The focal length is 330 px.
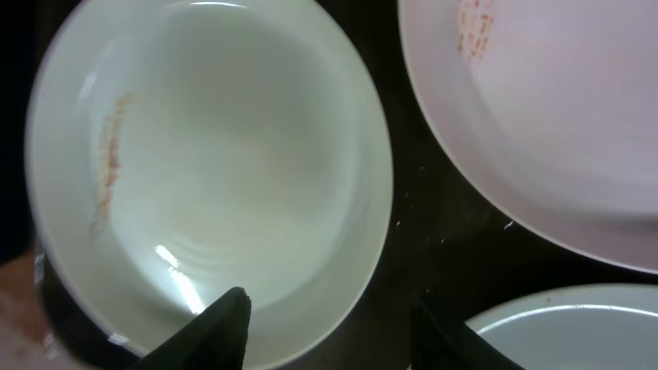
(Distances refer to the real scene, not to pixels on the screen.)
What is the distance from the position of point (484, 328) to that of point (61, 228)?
218 millimetres

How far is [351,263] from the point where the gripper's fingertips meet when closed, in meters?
0.056

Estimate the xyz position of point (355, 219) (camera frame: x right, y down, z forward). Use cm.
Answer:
(1.3, 1.6, 15.2)

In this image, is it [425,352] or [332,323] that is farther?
[332,323]

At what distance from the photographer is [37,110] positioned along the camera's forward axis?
0.174 m

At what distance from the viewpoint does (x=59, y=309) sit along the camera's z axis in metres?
0.202

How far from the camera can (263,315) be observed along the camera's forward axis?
171mm

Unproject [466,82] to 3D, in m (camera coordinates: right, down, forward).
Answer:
(0.057, -0.041, 0.135)

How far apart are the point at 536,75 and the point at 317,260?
12.2 cm

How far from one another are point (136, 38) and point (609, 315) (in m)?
0.245

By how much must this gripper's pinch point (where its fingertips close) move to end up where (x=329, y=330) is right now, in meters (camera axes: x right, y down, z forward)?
(0.002, 0.029, 0.050)

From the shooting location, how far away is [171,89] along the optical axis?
17.6 centimetres

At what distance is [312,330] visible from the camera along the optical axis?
0.150 meters

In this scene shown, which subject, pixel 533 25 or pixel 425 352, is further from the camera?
pixel 533 25

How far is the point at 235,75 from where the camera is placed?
165 mm

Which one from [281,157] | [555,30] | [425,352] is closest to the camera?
[425,352]

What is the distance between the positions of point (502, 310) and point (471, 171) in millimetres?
55

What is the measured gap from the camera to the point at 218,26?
0.163 m

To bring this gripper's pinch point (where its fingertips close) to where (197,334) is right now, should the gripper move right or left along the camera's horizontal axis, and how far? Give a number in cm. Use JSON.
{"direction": "left", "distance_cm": 2.5}

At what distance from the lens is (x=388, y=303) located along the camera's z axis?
15.6cm

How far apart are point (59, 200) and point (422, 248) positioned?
0.197 meters

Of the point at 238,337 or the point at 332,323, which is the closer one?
the point at 238,337

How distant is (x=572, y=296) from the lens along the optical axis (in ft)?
0.404

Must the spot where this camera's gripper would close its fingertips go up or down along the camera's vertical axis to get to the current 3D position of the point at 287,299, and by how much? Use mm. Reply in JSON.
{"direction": "down", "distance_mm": 24}

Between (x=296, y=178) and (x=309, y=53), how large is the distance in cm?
5.8

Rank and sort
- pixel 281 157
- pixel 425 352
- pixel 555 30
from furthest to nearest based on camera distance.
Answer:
1. pixel 281 157
2. pixel 555 30
3. pixel 425 352

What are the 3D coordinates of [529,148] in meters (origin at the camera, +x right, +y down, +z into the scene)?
(0.082, -0.014, 0.133)
